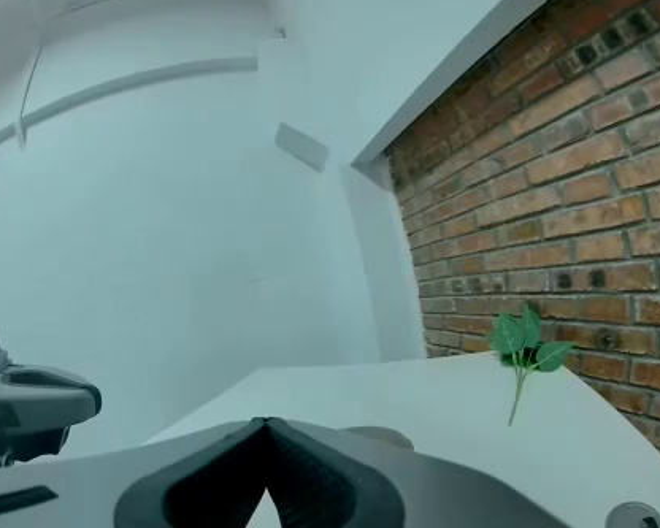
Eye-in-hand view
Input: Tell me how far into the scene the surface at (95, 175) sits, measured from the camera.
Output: 692 millimeters
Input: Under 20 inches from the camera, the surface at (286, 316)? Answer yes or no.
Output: no
